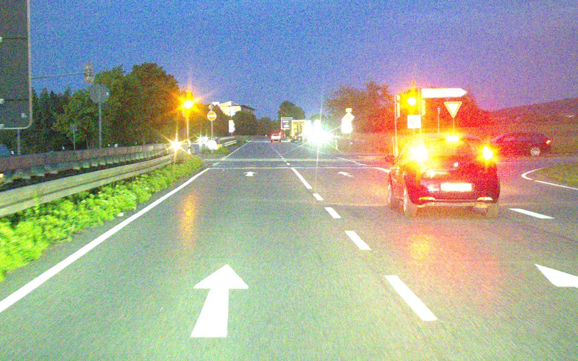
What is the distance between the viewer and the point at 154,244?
54.1 ft

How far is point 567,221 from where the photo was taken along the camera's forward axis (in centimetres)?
2118

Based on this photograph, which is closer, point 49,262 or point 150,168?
point 49,262

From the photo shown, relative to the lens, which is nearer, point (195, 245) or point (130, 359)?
point (130, 359)

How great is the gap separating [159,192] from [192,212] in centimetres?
422

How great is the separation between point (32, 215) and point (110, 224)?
2067mm

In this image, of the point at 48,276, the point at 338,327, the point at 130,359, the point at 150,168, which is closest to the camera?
the point at 130,359

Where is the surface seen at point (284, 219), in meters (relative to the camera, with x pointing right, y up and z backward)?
(-0.08, -0.66, -21.42)

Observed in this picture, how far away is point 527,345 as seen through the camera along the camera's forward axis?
29.3ft

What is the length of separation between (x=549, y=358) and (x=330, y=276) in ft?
16.3

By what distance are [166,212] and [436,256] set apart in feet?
28.8

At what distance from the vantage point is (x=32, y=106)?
20.4 m

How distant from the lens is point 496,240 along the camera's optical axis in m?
17.4

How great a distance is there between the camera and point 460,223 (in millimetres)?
20464

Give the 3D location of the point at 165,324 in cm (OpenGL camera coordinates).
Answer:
(-97, -112, -978)

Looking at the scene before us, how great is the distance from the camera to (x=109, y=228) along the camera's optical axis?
62.9 feet

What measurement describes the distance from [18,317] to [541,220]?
12.9 meters

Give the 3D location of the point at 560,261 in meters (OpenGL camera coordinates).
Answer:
(3.15, -0.94, -14.50)

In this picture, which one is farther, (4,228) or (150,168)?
(150,168)

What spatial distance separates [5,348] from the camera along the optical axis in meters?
8.67

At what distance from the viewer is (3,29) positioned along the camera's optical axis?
66.7ft

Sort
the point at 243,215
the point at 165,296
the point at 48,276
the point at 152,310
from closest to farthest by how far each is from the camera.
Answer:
the point at 152,310 < the point at 165,296 < the point at 48,276 < the point at 243,215

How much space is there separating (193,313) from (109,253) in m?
5.19
